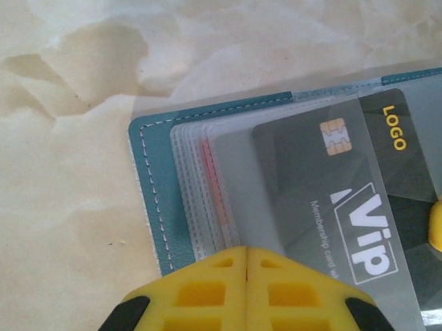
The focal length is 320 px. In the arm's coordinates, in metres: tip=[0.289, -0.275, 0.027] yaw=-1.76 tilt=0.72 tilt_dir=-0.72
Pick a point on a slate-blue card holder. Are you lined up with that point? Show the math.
Slate-blue card holder: pixel (151, 186)
Where the gripper would land if lowered straight down: (229, 256)
Gap right in the picture ~ -0.027 m
Gap up in the picture ~ 0.023 m
Picture right, in the arm's axes = (cos(yaw), sin(yaw)) = (cos(-1.76), sin(-1.76)) = (-0.188, -0.982)
Picture up, in the arm's axes = (-sin(yaw), cos(yaw)) = (0.982, -0.188)
Move = gap right * picture right + gap up * picture up = -0.027 * (-0.188, -0.982) + 0.023 * (0.982, -0.188) = (0.028, 0.022) m
Target = tip + move = (0.289, -0.275) + (0.028, 0.022) = (0.317, -0.253) m
Length of the move = sqrt(0.028**2 + 0.022**2) = 0.036 m
Lined up (within 0.02 m)? 0.036 >= 0.02, so no
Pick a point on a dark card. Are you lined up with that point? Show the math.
Dark card: pixel (345, 195)
Where the gripper would land if lowered straight down: (229, 256)
Gap right in the picture ~ 0.032 m
Gap up in the picture ~ 0.020 m
Picture right, in the arm's axes = (cos(yaw), sin(yaw)) = (cos(-1.76), sin(-1.76)) = (-0.188, -0.982)
Picture up, in the arm's axes = (-sin(yaw), cos(yaw)) = (0.982, -0.188)
Move = gap right * picture right + gap up * picture up = 0.032 * (-0.188, -0.982) + 0.020 * (0.982, -0.188) = (0.014, -0.035) m
Target = tip + move = (0.289, -0.275) + (0.014, -0.035) = (0.303, -0.310) m
Length of the move = sqrt(0.014**2 + (-0.035)**2) = 0.038 m
Lined up (within 0.02 m)? 0.038 >= 0.02, so no
